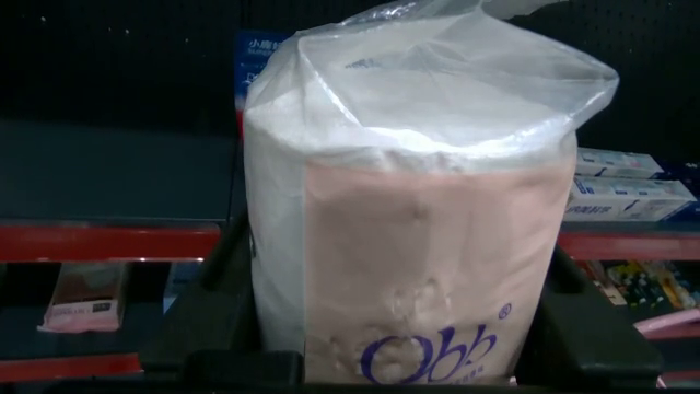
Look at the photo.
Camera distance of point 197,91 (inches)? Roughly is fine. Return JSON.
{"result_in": 21}
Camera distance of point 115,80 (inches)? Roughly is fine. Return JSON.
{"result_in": 20}
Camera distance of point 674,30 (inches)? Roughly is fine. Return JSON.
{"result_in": 25}
